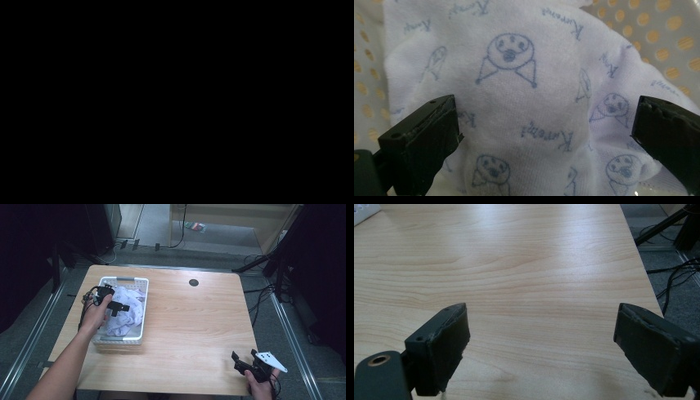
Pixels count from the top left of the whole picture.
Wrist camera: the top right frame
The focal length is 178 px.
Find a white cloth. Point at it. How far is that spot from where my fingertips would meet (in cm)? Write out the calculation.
Where the fingertips would meet: at (542, 109), depth ~ 11.4 cm
White cloth: at (525, 101), depth ~ 8.3 cm
Forward = object depth - fingertip depth = 8.3 - 11.4 = -3.1 cm
Right of the fingertips ~ -1.0 cm
Down from the fingertips ~ -0.6 cm
Distance = sqrt(forward**2 + right**2 + down**2) = sqrt((-3.1)**2 + (-1.0)**2 + (-0.6)**2) = 3.3 cm
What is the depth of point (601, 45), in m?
0.10
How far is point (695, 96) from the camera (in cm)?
11.7
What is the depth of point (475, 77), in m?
0.08
